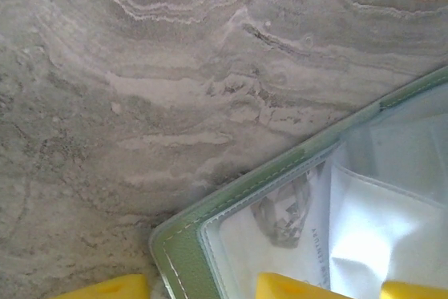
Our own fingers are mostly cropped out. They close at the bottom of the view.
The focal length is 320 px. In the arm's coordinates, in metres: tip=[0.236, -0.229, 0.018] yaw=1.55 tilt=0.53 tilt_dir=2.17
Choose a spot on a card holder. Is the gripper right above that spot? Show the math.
Card holder: pixel (176, 272)
Going straight down, the gripper lands at: (195, 285)
Error right in the picture ~ -0.006 m
Error up in the picture ~ 0.005 m
Picture right, in the arm's axes = (cos(yaw), sin(yaw)) = (cos(1.55), sin(1.55)) = (0.021, 1.000)
Picture up, in the arm's axes = (-sin(yaw), cos(yaw)) = (-1.000, 0.021)
Move = error right * picture right + error up * picture up = -0.006 * (0.021, 1.000) + 0.005 * (-1.000, 0.021) = (-0.005, -0.006) m
Target = tip + move = (0.236, -0.229) + (-0.005, -0.006) = (0.231, -0.235) m
Length of the move = sqrt((-0.005)**2 + (-0.006)**2) = 0.008 m
Lined up (within 0.02 m)? 0.008 < 0.02, so yes
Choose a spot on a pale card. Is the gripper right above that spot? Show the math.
Pale card: pixel (288, 212)
Going straight down, the gripper lands at: (195, 285)
Error right in the picture ~ 0.033 m
Error up in the picture ~ 0.020 m
Picture right, in the arm's axes = (cos(yaw), sin(yaw)) = (cos(1.55), sin(1.55)) = (0.021, 1.000)
Picture up, in the arm's axes = (-sin(yaw), cos(yaw)) = (-1.000, 0.021)
Move = error right * picture right + error up * picture up = 0.033 * (0.021, 1.000) + 0.020 * (-1.000, 0.021) = (-0.019, 0.033) m
Target = tip + move = (0.236, -0.229) + (-0.019, 0.033) = (0.217, -0.196) m
Length of the move = sqrt((-0.019)**2 + 0.033**2) = 0.038 m
Lined up (within 0.02 m)? 0.038 >= 0.02, so no
